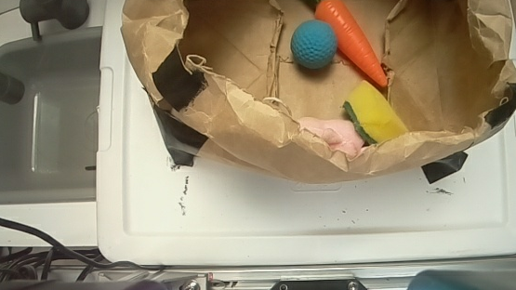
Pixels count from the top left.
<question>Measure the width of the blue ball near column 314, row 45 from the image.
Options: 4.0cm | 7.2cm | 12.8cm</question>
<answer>4.0cm</answer>
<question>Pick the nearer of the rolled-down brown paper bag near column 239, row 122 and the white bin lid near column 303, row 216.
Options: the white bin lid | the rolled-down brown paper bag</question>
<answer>the rolled-down brown paper bag</answer>
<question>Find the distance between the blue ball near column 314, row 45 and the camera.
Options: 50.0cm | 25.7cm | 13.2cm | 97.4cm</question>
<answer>25.7cm</answer>
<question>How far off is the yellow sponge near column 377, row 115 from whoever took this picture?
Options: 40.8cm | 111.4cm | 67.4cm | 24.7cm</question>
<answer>24.7cm</answer>
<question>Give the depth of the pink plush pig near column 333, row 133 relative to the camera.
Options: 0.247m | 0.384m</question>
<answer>0.247m</answer>
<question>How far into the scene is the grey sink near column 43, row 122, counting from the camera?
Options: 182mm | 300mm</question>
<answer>300mm</answer>
